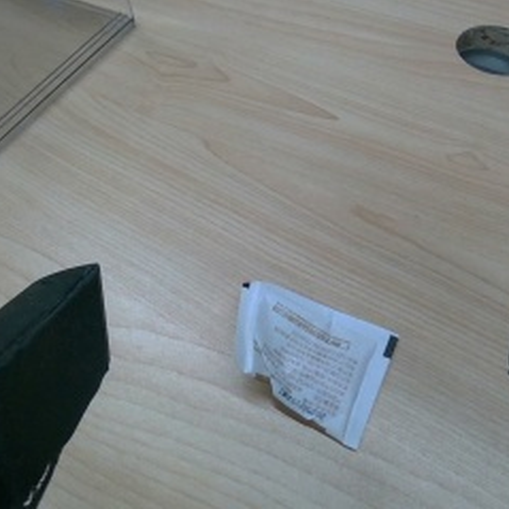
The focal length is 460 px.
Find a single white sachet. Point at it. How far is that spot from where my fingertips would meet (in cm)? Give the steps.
Where the fingertips would meet: at (306, 280), depth ≈ 11.2 cm
Single white sachet: at (314, 358), depth ≈ 18.4 cm
Forward = object depth - fingertip depth = 18.4 - 11.2 = 7.2 cm
Right of the fingertips ≈ 0.9 cm
Down from the fingertips ≈ 3.5 cm
Straight-line distance = sqrt(forward^2 + right^2 + down^2) = sqrt(7.2^2 + 0.9^2 + 3.5^2) = 8.1 cm
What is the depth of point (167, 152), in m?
0.251
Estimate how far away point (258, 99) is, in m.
0.270
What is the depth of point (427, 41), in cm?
29.4
